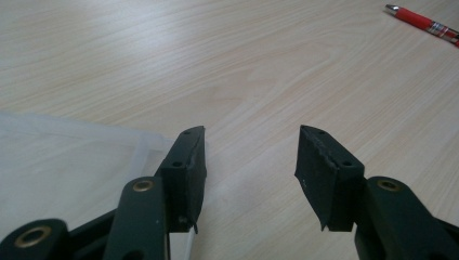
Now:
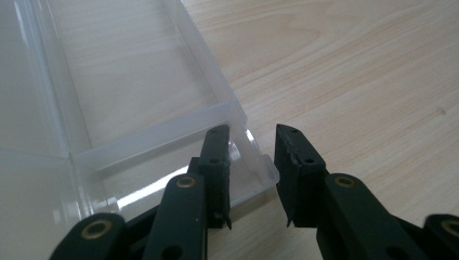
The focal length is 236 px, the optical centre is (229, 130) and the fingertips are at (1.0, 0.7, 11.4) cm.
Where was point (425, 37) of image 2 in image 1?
[334, 87]
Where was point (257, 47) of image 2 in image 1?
[185, 122]
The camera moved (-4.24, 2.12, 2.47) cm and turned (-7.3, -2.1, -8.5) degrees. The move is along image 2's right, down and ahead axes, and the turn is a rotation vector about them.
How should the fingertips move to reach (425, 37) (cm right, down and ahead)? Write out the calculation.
Match in image 1: (334, 87)
Lens distortion: small
Without the rotation = (334, 87) rotated by (7.3, 2.1, 8.5) degrees = (355, 72)
Shift in x = 355 − 425 = -70 px
Pixels from centre = 355 − 229 = 126 px
Depth = (focal length × move right − pixels from centre × move ahead) / shift = (236 × (-4.24) − 126 × 2.47) / (-70) = (-1000.64 − 311.22) / (-70) = -1311.86 / (-70) = 18.7 cm
Right of the camera ≈ 15.7 cm
Down from the camera ≈ -7.4 cm
Offset = (right, down, depth) − fingertips = (15.7, -7.4, 18.7) − (1.0, 0.7, 11.4) = (14.7, -8.1, 7.3) cm
Between the fingers? no
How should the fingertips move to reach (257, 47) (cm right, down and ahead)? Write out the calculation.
Match in image 1: (185, 122)
Lens distortion: small
Without the rotation = (185, 122) rotated by (7.3, 2.1, 8.5) degrees = (197, 86)
Shift in x = 197 − 257 = -60 px
Pixels from centre = 197 − 229 = -32 px
Depth = (focal length × move right − pixels from centre × move ahead) / shift = (236 × (-4.24) − (-32) × 2.47) / (-60) = (-1000.64 − (-79.04)) / (-60) = -921.6 / (-60) = 15.4 cm
Right of the camera = (x − centre x) × depth / focal length = (257 − 229) × 15.4 / 236 = 1.8 cm
Down from the camera = (y − centre y) × depth / focal length = (47 − 130) × 15.4 / 236 = -5.4 cm
Offset = (right, down, depth) − fingertips = (1.8, -5.4, 15.4) − (1.0, 0.7, 11.4) = (0.8, -6.1, 4.0) cm
Between the fingers? no
